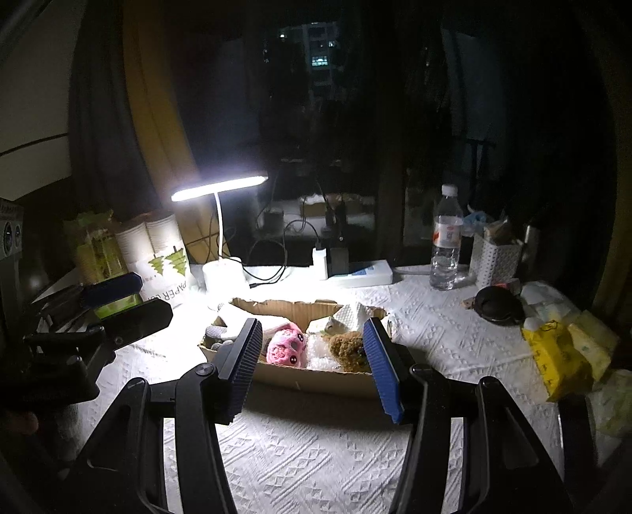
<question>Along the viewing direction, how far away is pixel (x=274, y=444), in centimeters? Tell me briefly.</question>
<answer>From the viewpoint of this photo, pixel (x=274, y=444) is 23.2 centimeters away.</answer>
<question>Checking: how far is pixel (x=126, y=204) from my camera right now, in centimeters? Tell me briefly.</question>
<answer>In this image, the depth of pixel (x=126, y=204) is roughly 49.8 centimeters.</answer>
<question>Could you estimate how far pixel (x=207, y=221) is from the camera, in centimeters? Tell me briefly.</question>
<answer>The distance between the lens and pixel (x=207, y=221) is 59.2 centimeters.</answer>
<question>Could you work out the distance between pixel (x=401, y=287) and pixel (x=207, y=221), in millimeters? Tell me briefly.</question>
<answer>distance from pixel (x=401, y=287) to pixel (x=207, y=221) is roughly 507 millimeters</answer>
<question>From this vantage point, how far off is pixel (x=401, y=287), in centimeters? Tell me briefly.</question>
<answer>From the lens, pixel (x=401, y=287) is about 51.7 centimeters away.</answer>
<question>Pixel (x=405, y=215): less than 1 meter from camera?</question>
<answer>yes</answer>
